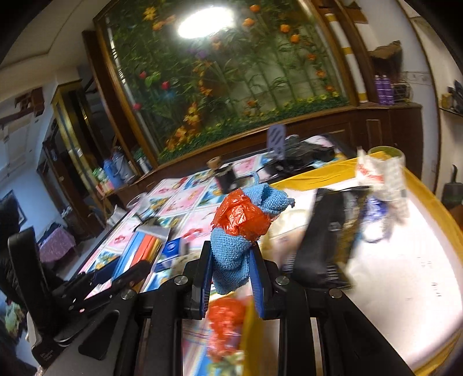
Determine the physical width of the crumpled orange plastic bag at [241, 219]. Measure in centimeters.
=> 2.5 cm, roughly.
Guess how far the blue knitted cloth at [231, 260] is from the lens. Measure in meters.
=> The camera is 0.107 m from the blue knitted cloth at [231, 260].
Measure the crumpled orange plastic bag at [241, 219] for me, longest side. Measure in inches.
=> Maybe 1.4 in.
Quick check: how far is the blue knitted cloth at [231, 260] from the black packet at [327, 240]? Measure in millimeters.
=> They're about 81 mm apart.
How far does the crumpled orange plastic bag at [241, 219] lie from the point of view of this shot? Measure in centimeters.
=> It's about 10.8 cm away.
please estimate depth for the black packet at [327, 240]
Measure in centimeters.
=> Its depth is about 12.6 cm.
